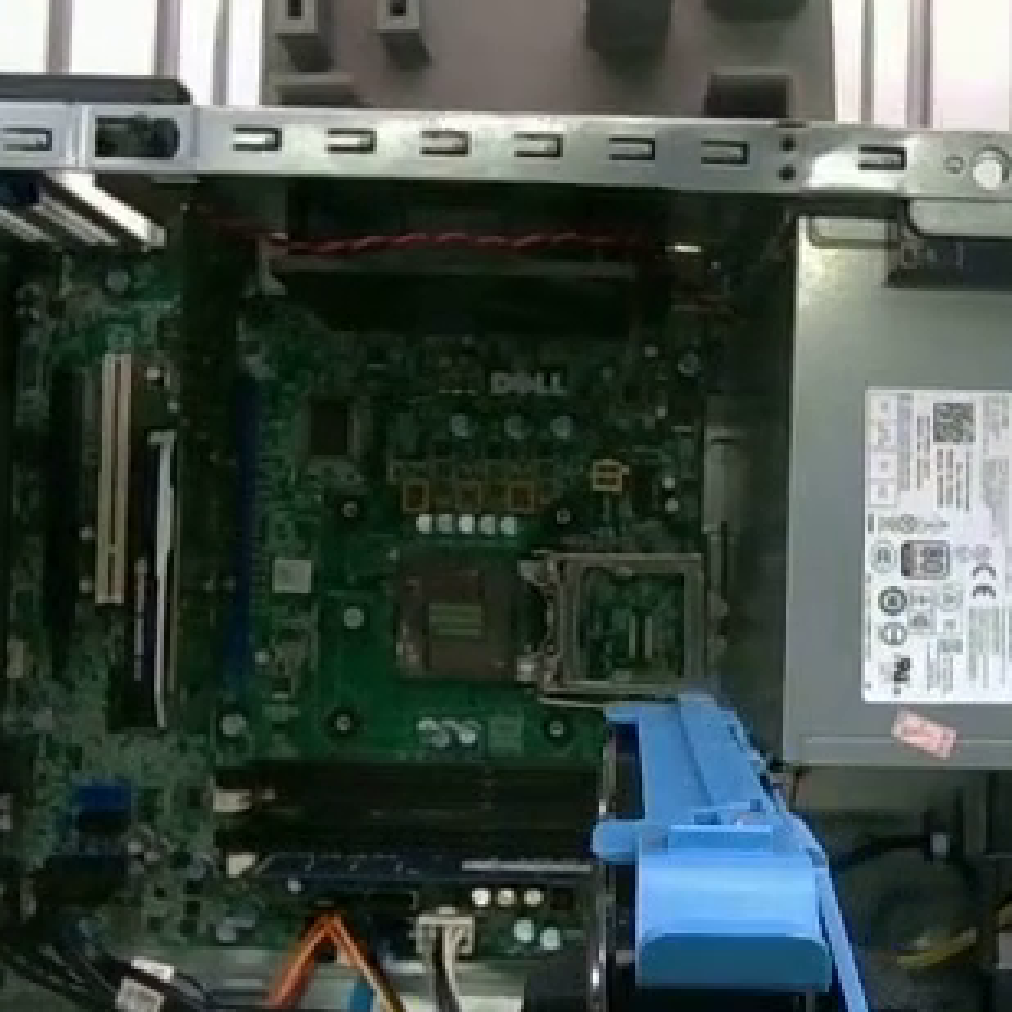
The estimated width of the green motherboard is 0.242 m.
